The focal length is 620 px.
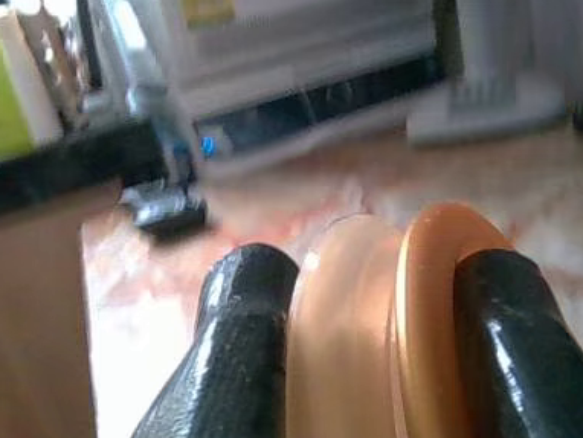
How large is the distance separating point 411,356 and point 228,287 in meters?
0.03

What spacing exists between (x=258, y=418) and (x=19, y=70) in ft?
3.70

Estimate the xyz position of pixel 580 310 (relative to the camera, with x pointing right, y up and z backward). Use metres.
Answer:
(0.191, -0.060, -0.396)

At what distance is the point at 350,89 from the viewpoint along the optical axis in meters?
1.14

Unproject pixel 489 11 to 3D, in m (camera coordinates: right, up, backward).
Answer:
(0.289, 0.303, -0.909)

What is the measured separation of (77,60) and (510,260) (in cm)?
116.5

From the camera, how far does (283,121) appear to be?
1103mm

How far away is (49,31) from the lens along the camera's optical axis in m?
1.12

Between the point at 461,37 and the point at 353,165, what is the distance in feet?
0.88

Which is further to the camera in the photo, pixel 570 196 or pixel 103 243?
pixel 103 243

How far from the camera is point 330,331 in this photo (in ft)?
0.28

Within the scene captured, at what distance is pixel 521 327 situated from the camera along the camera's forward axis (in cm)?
7.1

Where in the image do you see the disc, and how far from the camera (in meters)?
(420, 414), 0.068 meters

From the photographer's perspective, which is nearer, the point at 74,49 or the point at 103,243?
the point at 103,243

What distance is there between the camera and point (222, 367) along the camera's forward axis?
69 mm

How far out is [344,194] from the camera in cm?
77.3

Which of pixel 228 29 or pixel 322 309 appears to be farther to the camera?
pixel 228 29

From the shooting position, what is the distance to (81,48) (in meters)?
1.11
